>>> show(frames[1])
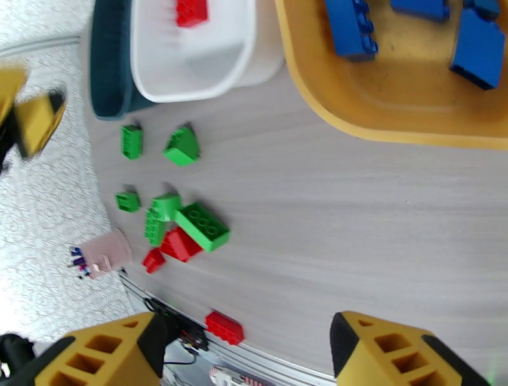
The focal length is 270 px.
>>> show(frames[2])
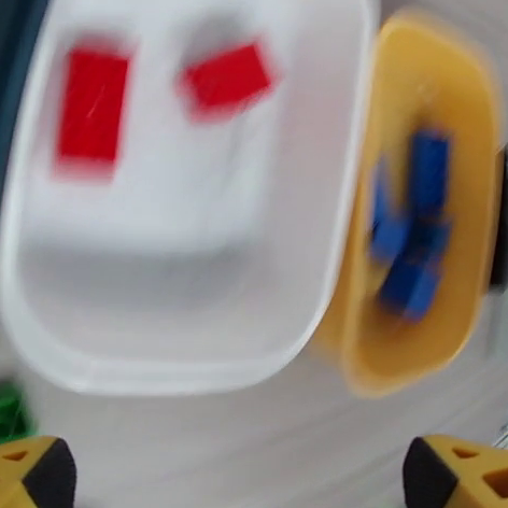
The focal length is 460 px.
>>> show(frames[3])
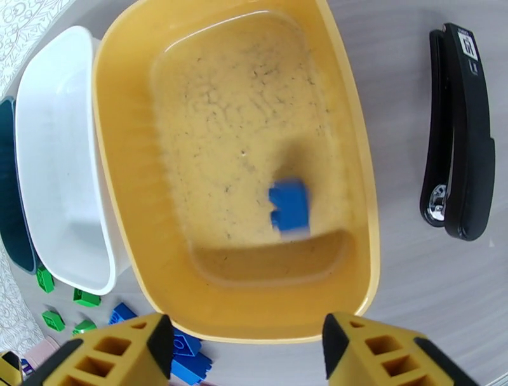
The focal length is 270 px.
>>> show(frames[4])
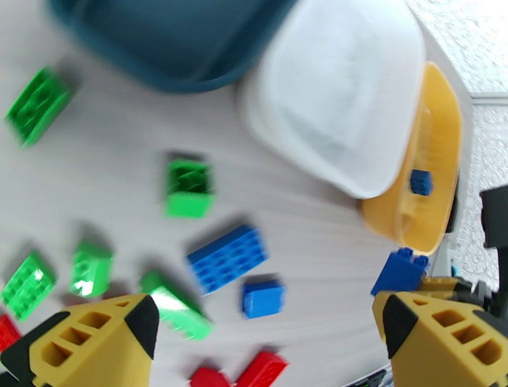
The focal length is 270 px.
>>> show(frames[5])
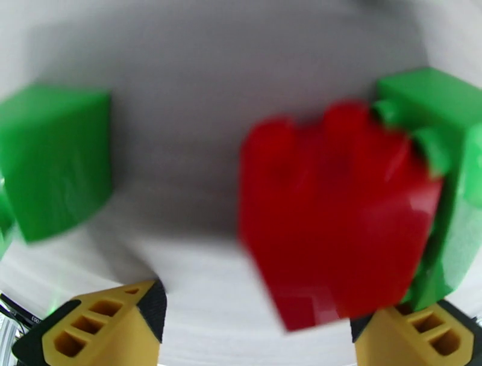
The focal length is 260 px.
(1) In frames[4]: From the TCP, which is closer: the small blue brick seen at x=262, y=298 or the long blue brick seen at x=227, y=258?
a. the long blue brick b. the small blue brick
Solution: a. the long blue brick
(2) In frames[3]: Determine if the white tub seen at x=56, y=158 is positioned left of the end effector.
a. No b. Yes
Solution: b. Yes
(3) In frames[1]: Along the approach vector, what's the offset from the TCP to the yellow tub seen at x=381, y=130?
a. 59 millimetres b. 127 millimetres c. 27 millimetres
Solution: a. 59 millimetres
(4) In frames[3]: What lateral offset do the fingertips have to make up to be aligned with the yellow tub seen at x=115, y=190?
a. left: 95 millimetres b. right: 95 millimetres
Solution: a. left: 95 millimetres
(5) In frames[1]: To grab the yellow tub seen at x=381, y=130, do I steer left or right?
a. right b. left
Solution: a. right
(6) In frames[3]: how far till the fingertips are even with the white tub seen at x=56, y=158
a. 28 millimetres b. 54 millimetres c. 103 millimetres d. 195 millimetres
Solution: d. 195 millimetres
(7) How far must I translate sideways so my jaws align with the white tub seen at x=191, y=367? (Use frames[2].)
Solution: Left: 17 millimetres
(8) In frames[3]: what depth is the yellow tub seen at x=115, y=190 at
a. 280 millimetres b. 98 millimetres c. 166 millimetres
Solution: c. 166 millimetres
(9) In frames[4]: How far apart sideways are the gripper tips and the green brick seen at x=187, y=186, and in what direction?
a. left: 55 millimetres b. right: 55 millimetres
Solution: a. left: 55 millimetres
